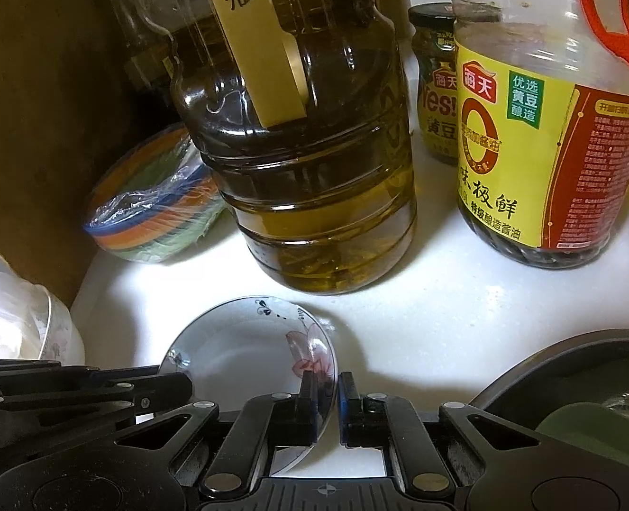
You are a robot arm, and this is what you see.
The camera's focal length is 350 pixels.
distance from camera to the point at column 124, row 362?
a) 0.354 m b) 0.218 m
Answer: b
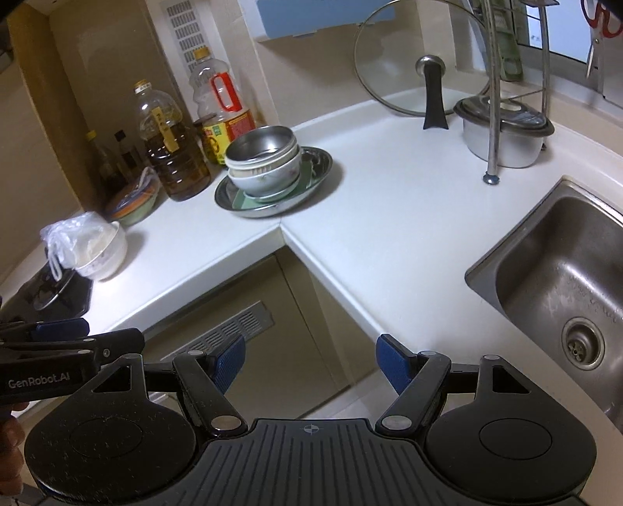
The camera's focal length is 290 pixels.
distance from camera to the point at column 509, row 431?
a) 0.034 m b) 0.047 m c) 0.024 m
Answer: b
